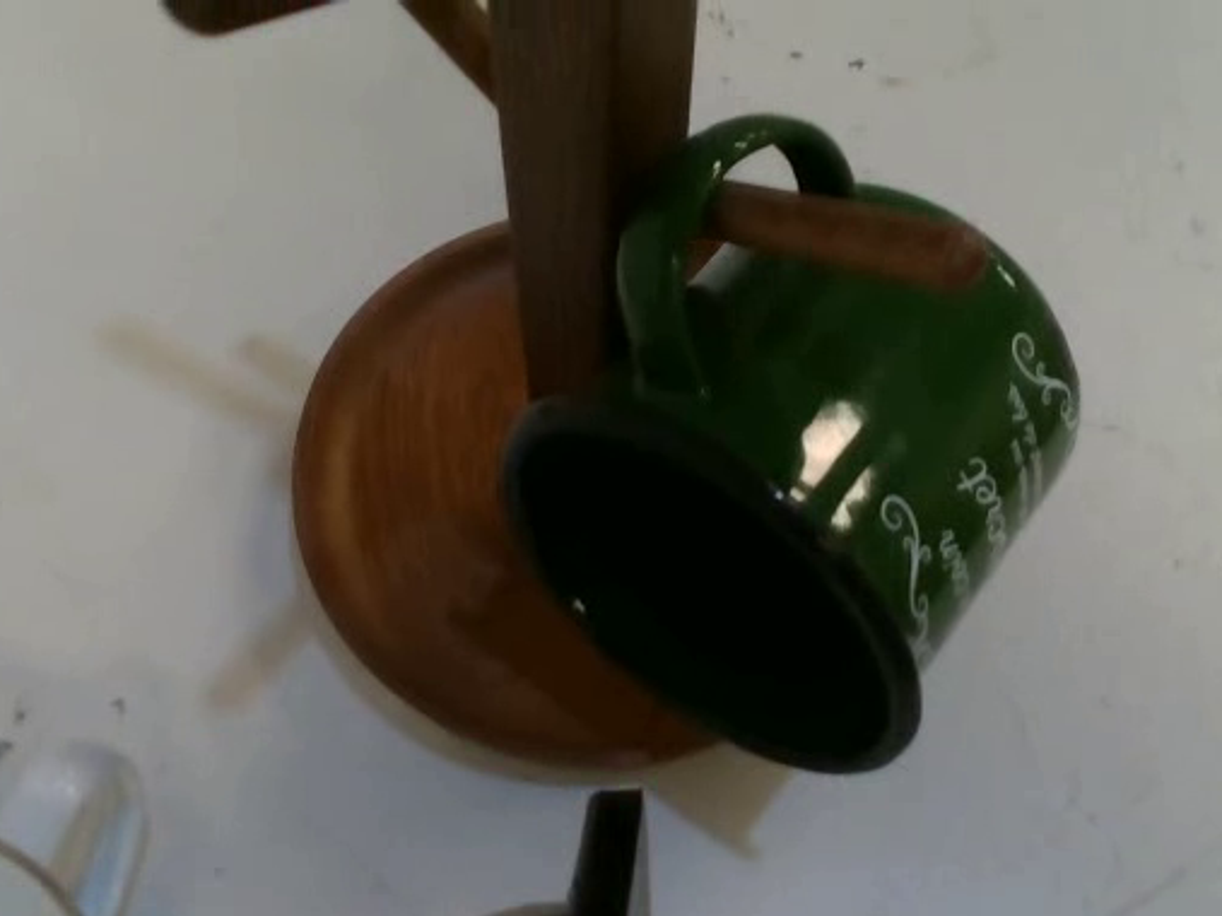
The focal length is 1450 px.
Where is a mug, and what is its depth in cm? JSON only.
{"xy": [770, 519], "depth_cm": 22.7}
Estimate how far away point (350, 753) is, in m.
0.350
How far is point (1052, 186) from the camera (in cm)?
42.1
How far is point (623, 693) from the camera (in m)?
0.344
